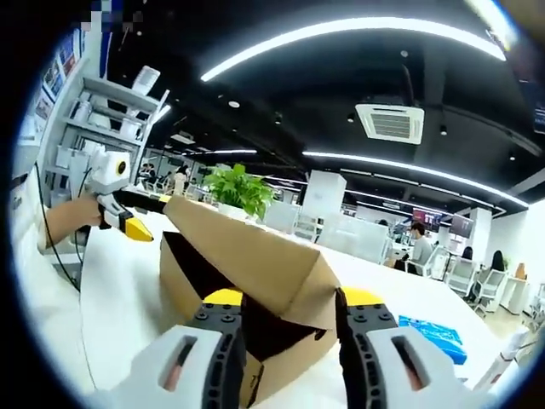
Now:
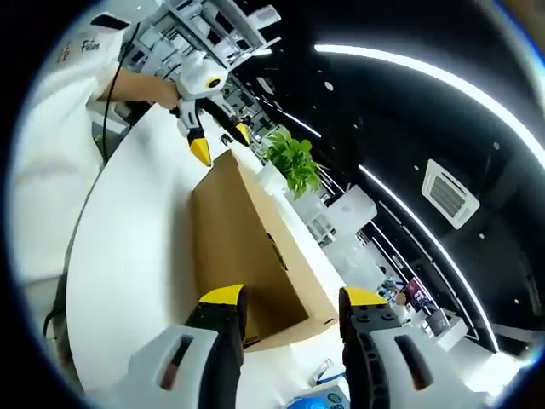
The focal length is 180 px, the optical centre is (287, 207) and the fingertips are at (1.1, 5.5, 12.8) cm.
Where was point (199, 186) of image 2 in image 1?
[161, 265]
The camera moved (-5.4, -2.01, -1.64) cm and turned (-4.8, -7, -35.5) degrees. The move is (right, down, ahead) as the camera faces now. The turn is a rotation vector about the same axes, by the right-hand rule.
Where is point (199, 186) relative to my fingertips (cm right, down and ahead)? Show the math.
In image 1: (161, 265)
Lens distortion: too large to triangulate
Depth ≈ 29.6 cm
Right of the camera ≈ -15.9 cm
Down from the camera ≈ -3.9 cm
From the fingertips = (right, down, depth) − fingertips = (-15.9, -3.9, 29.6) − (1.1, 5.5, 12.8) = (-17.0, -9.4, 16.8) cm
Is that point where the fingertips would close? no
